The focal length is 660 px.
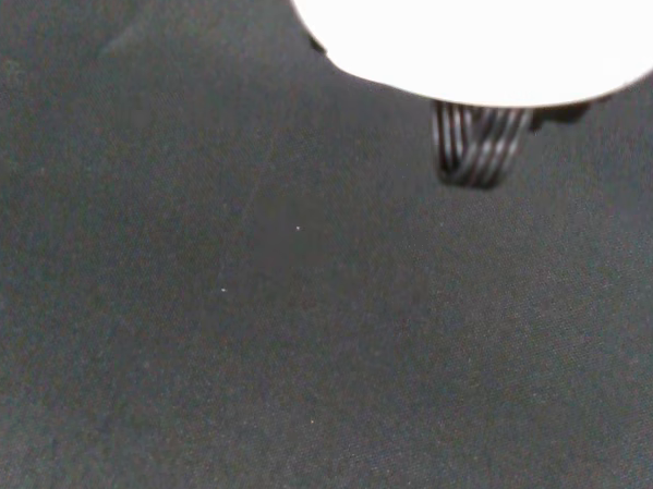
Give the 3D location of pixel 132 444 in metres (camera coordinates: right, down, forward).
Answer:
(-0.051, 0.053, 0.177)

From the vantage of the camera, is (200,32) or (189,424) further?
(200,32)

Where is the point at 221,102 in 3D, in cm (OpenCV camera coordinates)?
(-3.1, -4.2, 19.5)

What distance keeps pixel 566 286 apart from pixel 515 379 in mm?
31

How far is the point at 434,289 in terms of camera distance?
0.621ft

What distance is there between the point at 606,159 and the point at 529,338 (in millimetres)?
59

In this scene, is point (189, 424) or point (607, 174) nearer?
point (189, 424)

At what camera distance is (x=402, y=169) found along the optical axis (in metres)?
0.195

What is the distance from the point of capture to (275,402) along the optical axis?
18.1 centimetres

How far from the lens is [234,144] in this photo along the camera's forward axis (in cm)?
19.3

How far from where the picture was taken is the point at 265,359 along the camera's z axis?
7.19 inches

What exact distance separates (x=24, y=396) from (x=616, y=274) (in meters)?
0.167

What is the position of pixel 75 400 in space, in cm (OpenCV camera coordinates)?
(-6.6, 4.1, 17.8)

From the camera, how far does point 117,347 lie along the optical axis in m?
0.181

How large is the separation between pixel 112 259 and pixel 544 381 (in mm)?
125

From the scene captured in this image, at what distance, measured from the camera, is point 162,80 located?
0.196 meters

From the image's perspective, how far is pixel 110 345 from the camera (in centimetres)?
18.1

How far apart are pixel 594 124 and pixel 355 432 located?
0.115 metres

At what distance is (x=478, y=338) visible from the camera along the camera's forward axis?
187 mm
